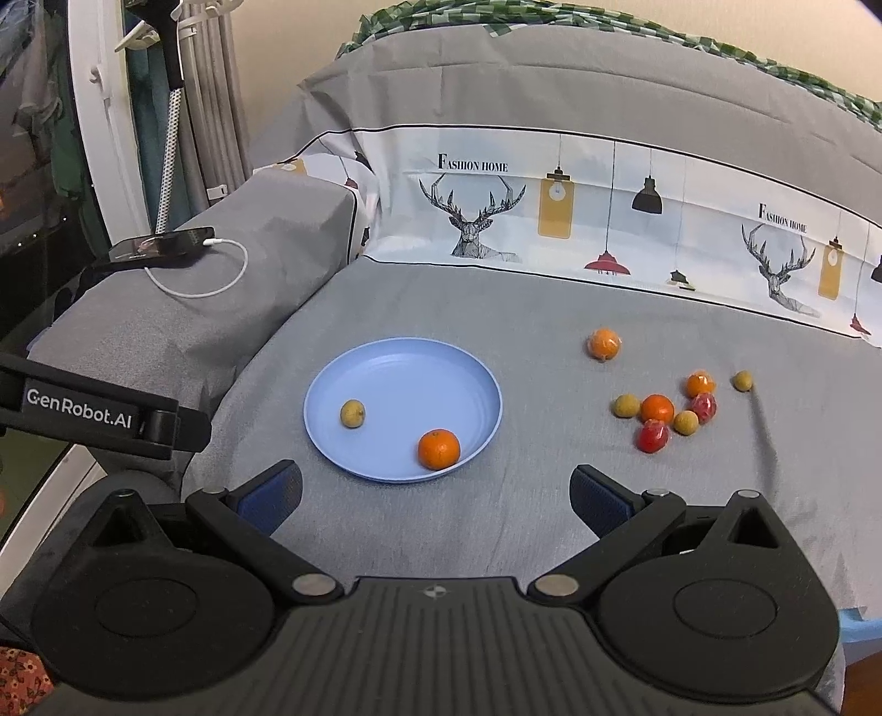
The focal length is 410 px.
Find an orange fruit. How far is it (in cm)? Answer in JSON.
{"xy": [439, 446], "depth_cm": 35.7}
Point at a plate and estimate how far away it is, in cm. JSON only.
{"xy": [414, 386], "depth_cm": 44.9}
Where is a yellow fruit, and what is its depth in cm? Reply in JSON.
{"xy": [353, 411], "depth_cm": 39.8}
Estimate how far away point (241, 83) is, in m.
0.846
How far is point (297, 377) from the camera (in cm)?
46.4
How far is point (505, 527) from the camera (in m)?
0.325
